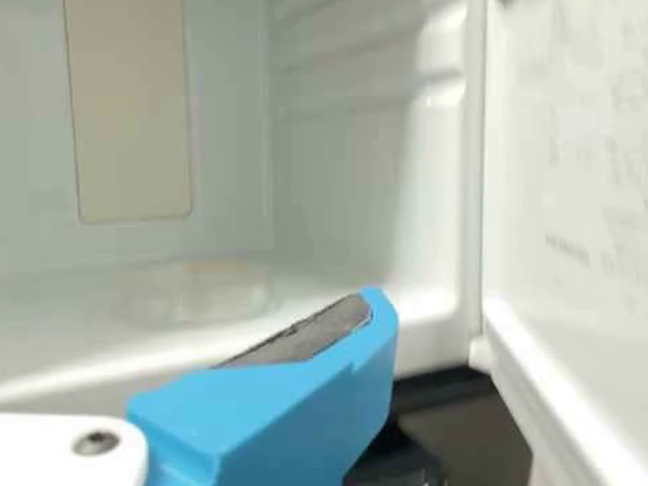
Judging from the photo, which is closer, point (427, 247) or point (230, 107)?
point (427, 247)

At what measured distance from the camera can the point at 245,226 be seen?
0.556m

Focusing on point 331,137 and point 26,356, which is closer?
point 26,356

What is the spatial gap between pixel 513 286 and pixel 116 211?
12.92 inches

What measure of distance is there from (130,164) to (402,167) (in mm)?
240

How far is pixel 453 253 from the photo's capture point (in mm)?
367

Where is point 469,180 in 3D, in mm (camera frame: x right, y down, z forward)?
(83, -36, 358)

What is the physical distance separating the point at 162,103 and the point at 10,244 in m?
0.168

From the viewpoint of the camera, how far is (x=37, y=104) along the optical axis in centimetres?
47.7

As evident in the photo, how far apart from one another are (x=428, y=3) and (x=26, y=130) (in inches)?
12.63

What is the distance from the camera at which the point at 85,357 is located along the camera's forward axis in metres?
0.282

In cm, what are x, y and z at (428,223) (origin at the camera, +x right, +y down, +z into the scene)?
(6.4, -1.2, 38.4)

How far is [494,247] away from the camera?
1.171 feet

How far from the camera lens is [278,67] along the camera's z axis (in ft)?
1.757

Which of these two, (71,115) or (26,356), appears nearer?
(26,356)

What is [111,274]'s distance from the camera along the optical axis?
1.564 ft

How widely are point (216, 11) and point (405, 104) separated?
0.219 meters

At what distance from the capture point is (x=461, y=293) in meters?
0.367

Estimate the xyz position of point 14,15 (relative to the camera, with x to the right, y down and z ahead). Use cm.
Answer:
(-23.9, -17.6, 46.3)

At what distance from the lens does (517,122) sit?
32.6 cm

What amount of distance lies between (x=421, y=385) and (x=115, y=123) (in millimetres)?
323
